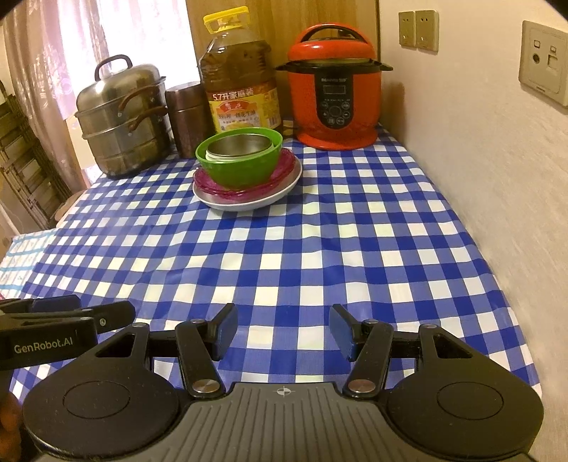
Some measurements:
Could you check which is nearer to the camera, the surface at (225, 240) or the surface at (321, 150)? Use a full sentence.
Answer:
Of the surface at (225, 240) and the surface at (321, 150), the lower depth value goes to the surface at (225, 240).
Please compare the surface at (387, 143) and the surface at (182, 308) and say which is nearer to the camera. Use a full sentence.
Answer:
Weighing the surface at (387, 143) against the surface at (182, 308) for camera distance, the nearer is the surface at (182, 308).
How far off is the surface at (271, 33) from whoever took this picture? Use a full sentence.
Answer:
The surface at (271, 33) appears at a camera distance of 0.535 m.
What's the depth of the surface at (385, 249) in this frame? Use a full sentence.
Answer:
Relative to the camera, the surface at (385, 249) sits at a depth of 0.349 m.
